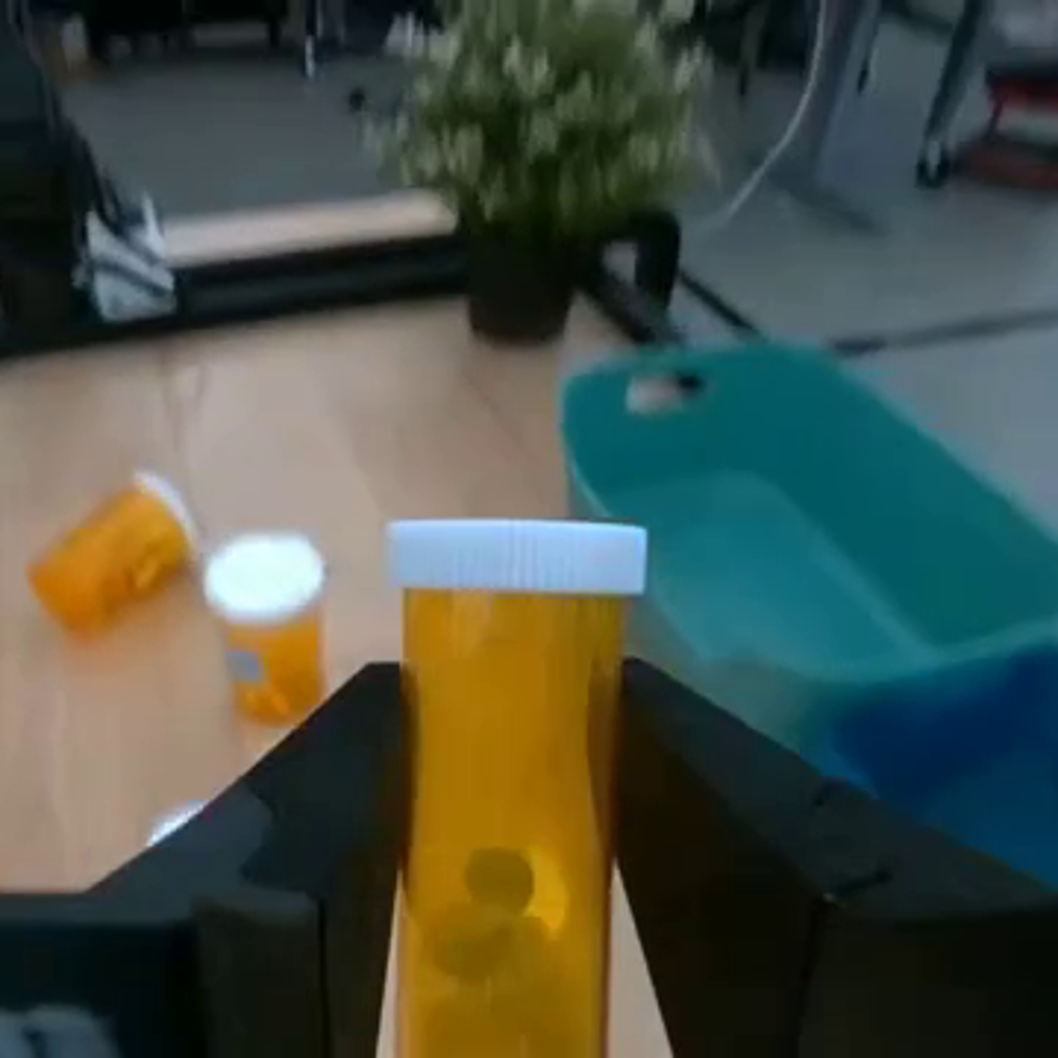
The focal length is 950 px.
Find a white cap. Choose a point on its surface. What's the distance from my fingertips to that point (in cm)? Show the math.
Where the fingertips would meet: at (494, 696), depth ~ 10.9 cm
White cap: at (462, 556), depth ~ 8.9 cm
Ahead = object depth - fingertip depth = 8.9 - 10.9 = -2.0 cm
Right of the fingertips ~ -0.5 cm
Down from the fingertips ~ -1.6 cm
Straight-line distance = sqrt(ahead**2 + right**2 + down**2) = sqrt((-2.0)**2 + (-0.5)**2 + (-1.6)**2) = 2.6 cm
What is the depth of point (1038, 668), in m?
0.33
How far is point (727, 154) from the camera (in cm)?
335.1
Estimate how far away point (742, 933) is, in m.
0.07
